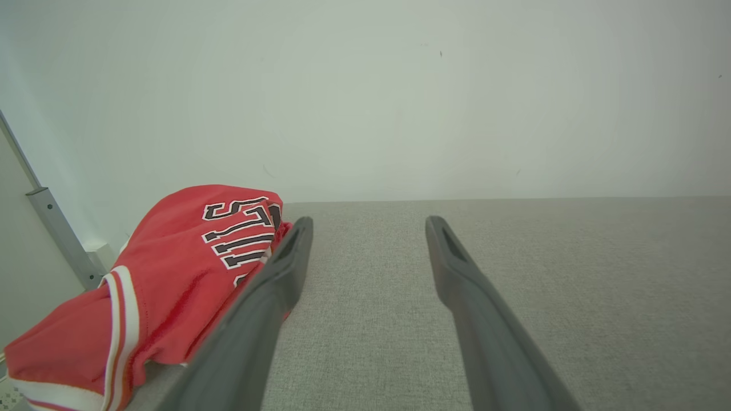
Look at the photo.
From where this photo was taken, how far away is the garment located at (x=165, y=286)? A rough figure will do.
Answer:
205 mm
Of the surface at (x=576, y=43) and the surface at (x=96, y=109), which lies nearer to the camera?
Answer:
The surface at (x=576, y=43)
Depth to the surface at (x=360, y=270), please. A rough figure will do.
Answer:
317 mm
From the camera's viewpoint, is the surface at (x=557, y=267) closer in than the surface at (x=550, y=171)?
Answer:
Yes
